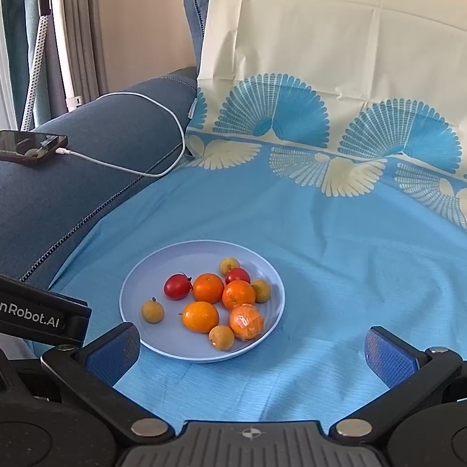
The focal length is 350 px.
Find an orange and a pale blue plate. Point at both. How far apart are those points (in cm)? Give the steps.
Orange: pixel (239, 291), depth ≈ 39.2 cm
Pale blue plate: pixel (192, 258), depth ≈ 46.8 cm
Difference across the image ≈ 7.5 cm
Depth difference = 46.8 - 39.2 = 7.6 cm
Straight-line distance = √(difference across the image² + depth difference²) = √(7.5² + 7.6²) = 10.7 cm
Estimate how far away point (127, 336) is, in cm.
11.3
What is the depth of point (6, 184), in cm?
36.8
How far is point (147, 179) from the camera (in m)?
0.627
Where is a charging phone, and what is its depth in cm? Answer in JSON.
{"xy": [7, 145], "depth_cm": 40.9}
